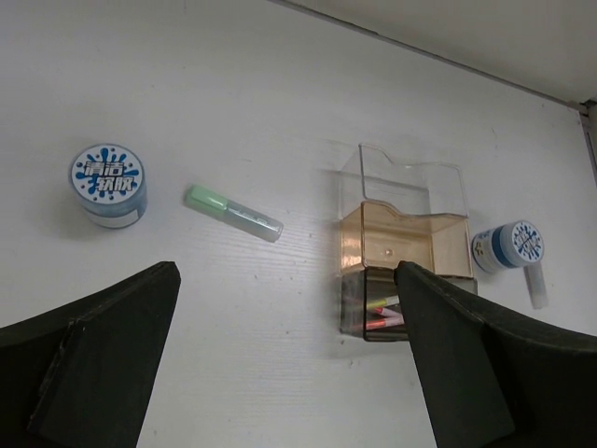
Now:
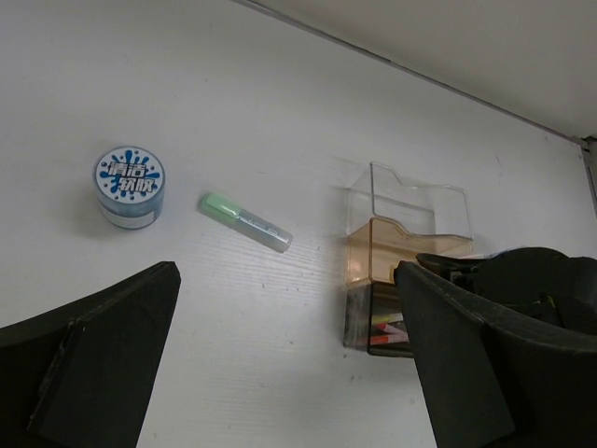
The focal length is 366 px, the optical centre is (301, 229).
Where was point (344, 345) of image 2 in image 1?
[341, 332]
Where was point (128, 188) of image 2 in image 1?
[106, 187]
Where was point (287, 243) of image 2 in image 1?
[278, 231]
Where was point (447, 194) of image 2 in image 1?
[441, 171]
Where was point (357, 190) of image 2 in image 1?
[348, 173]
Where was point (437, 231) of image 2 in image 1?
[431, 209]
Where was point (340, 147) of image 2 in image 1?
[329, 128]
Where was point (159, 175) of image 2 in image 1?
[138, 172]
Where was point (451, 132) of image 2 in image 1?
[444, 105]
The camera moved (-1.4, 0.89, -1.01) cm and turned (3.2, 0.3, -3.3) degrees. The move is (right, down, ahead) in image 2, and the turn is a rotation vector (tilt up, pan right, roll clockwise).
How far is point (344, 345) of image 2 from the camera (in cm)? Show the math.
Same point in image 1: (341, 332)
Lens distortion: small
Corrected for the turn = (341, 332) rotated by (-3.2, -0.3, 3.3) degrees = (333, 356)
Disparity in x = 333 − 344 = -11 px
Pixels from centre = 333 − 301 = 32 px
Depth = (focal length × move right − pixels from centre × move ahead) / disparity = (366 × (-1.4) − 32 × (-1.01)) / (-11) = (-512.4 − (-32.32)) / (-11) = -480.08 / (-11) = 43.6 cm
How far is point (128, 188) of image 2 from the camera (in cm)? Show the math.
Same point in image 1: (106, 187)
Lens distortion: small
Corrected for the turn = (106, 187) rotated by (-3.2, -0.3, 3.3) degrees = (107, 196)
Disparity in x = 107 − 128 = -21 px
Pixels from centre = 107 − 301 = -194 px
Depth = (focal length × move right − pixels from centre × move ahead) / disparity = (366 × (-1.4) − (-194) × (-1.01)) / (-21) = (-512.4 − 195.94) / (-21) = -708.34 / (-21) = 33.7 cm
